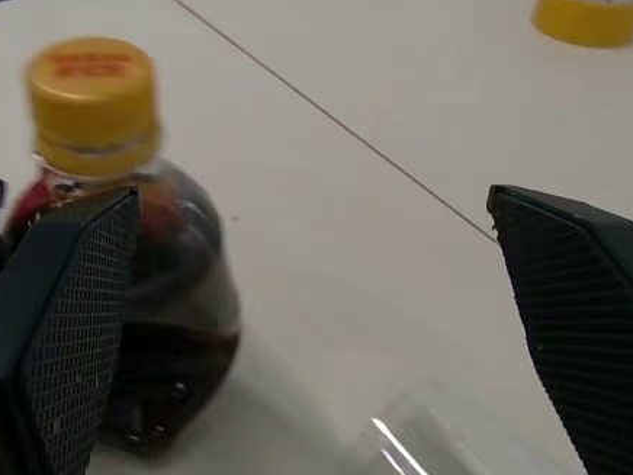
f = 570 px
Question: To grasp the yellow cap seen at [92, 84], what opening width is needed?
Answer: 0.027 m

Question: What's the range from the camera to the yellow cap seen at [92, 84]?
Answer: 0.124 m

